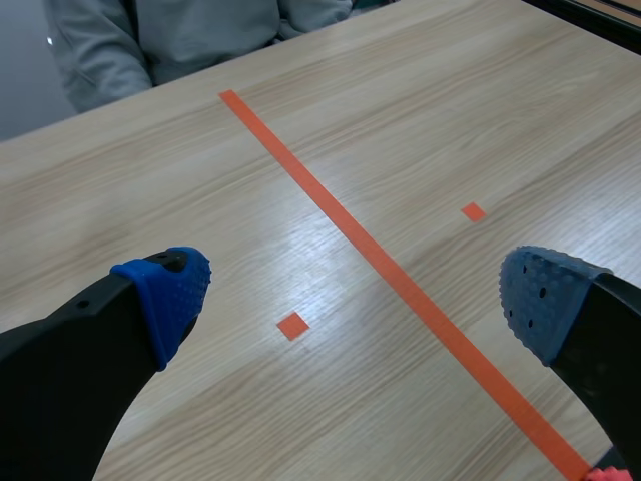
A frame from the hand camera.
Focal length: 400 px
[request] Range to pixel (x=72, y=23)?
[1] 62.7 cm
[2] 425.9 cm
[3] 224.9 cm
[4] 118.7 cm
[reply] 1
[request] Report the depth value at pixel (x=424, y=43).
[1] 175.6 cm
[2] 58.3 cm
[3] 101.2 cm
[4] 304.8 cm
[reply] 2
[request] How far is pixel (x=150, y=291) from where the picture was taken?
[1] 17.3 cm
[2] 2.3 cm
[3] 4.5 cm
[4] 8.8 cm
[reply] 4
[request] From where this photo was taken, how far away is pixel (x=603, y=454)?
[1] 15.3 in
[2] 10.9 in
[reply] 2
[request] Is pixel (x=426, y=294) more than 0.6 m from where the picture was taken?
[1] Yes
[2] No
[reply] 2
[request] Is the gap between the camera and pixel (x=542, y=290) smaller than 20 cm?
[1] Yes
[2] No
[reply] 1
